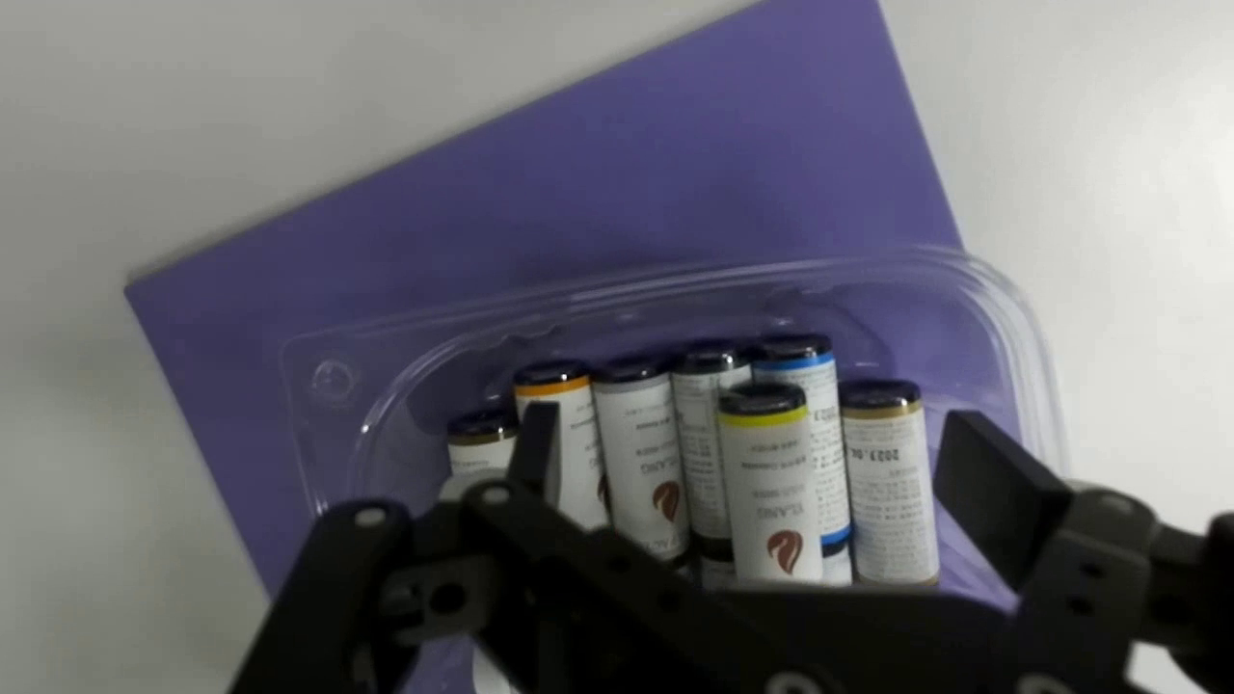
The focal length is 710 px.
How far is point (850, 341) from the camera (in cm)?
22.5
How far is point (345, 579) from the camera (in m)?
0.09
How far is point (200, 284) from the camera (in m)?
0.24
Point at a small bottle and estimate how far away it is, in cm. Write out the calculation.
Position in the image: (764, 415)
Endpoints: (726, 488), (815, 480)
Span in the image = sqrt((815 - 726)**2 + (488 - 480)**2) = 89 px
Physical span ~ 2.4 cm
Depth = focal length * physical span / span in the image = 710 * 2.4 / 89 = 19.1 cm
